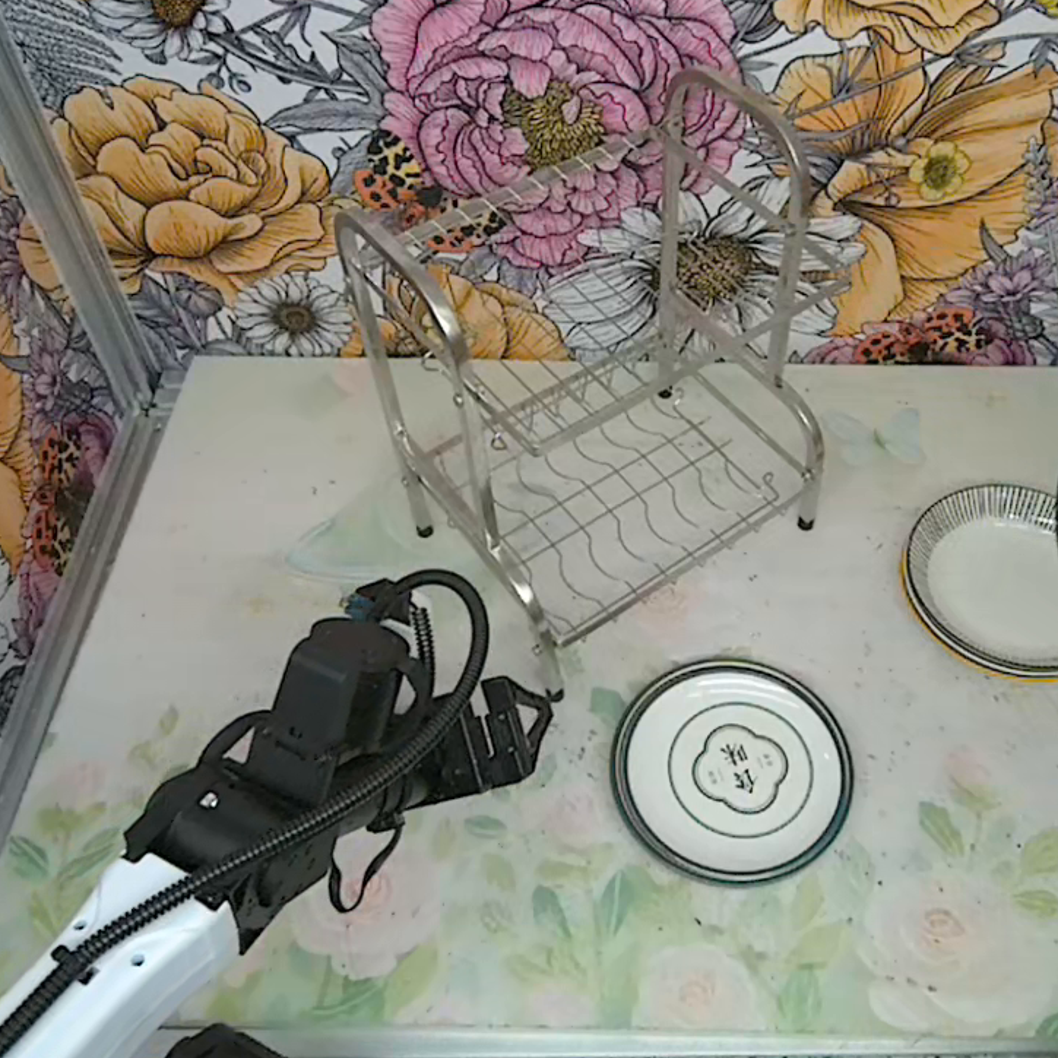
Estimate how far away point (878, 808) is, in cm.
91.9
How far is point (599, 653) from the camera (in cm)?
101.0
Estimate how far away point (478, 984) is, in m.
0.832
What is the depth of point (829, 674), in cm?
100.1
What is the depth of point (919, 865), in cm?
88.9
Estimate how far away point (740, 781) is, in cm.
90.3
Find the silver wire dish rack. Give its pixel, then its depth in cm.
(611, 418), 76.6 cm
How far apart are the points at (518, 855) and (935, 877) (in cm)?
33.5
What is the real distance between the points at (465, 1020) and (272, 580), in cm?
46.1
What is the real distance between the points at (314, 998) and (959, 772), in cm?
54.5
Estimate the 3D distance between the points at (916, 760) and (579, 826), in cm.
29.2
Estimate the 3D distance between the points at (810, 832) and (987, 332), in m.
0.636
